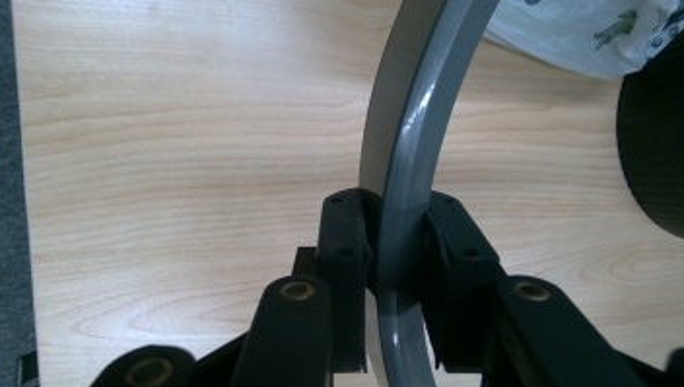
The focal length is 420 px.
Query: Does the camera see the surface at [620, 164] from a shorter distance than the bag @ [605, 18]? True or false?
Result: false
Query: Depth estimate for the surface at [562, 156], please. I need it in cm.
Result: 32.2 cm
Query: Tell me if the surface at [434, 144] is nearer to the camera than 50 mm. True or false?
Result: false
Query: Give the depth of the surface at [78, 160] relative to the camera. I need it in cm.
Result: 23.6 cm
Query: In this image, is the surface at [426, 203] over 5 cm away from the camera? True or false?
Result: true
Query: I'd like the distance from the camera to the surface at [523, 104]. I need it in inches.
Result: 12.3 in
